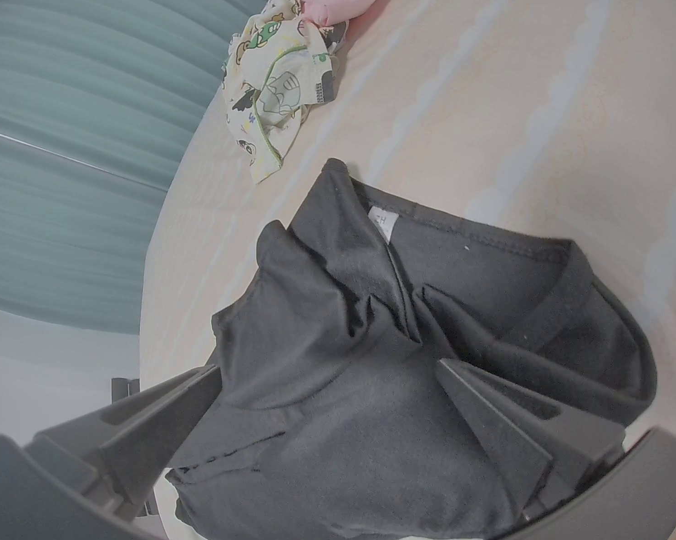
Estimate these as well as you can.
When pixel (129, 127) and pixel (231, 89) are compared by distance to the camera, the closer is pixel (231, 89).
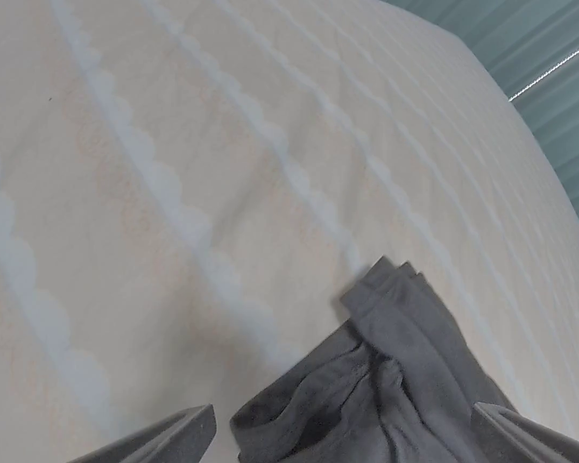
When pixel (481, 88) and pixel (534, 102) are compared by distance to the camera, the closer is pixel (481, 88).
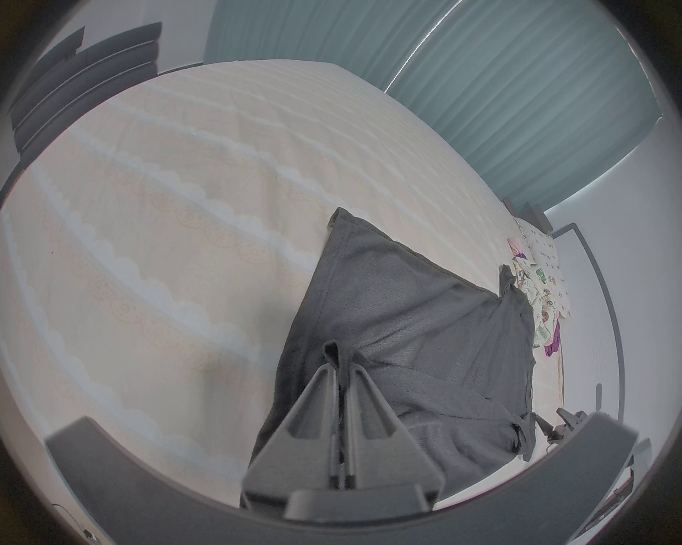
When pixel (238, 178) and pixel (462, 135) are compared by distance to the camera, the closer is pixel (238, 178).
